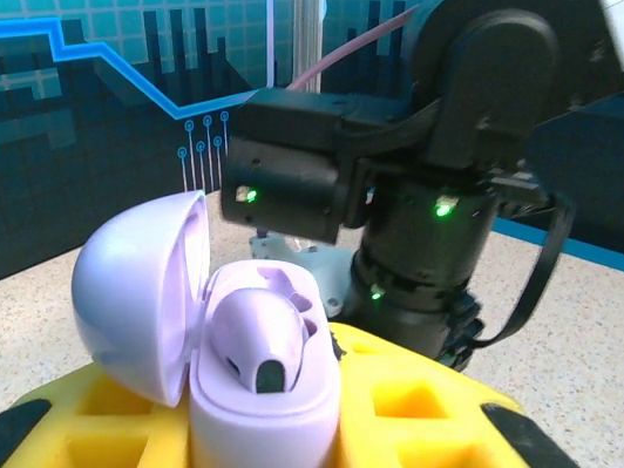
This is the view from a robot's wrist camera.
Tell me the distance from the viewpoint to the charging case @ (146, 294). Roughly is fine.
5 centimeters

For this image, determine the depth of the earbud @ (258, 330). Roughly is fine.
6 centimeters

